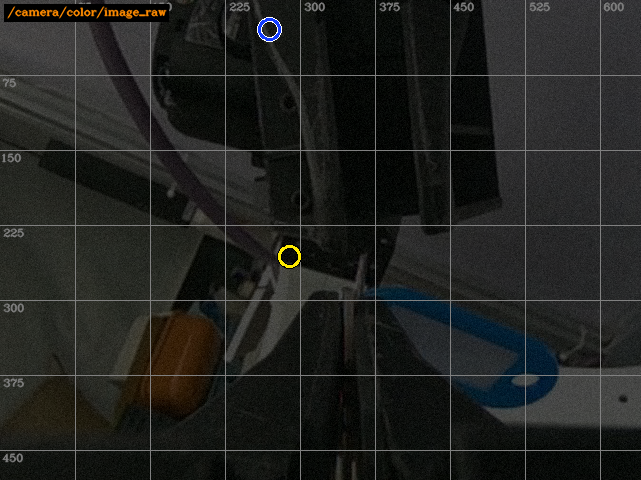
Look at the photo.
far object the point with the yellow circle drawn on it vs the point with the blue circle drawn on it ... point with the yellow circle drawn on it
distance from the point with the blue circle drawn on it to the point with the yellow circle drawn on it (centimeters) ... 20.6
